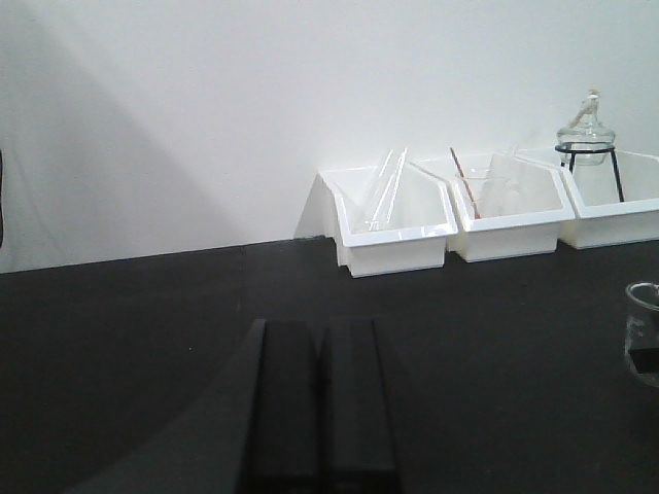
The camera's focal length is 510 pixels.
Of the spot at pixel (49, 99) and the spot at pixel (275, 419), is the latter farther from the camera? Answer: No.
Distance of the spot at pixel (487, 182) from the lens? Answer: 87.6 cm.
distance camera the spot at pixel (114, 350) Answer: 55.9 cm.
I want to know how far the spot at pixel (254, 30) is from the camera. Answer: 79.0 cm.
How far away does the spot at pixel (432, 271) sit from the point where this was shot? Answer: 69.4 cm.
please estimate depth for the spot at pixel (25, 304) Answer: 70.3 cm.
Measure how far the spot at pixel (49, 99) and the spot at pixel (114, 350) are from each other. Answer: 43.6 cm.
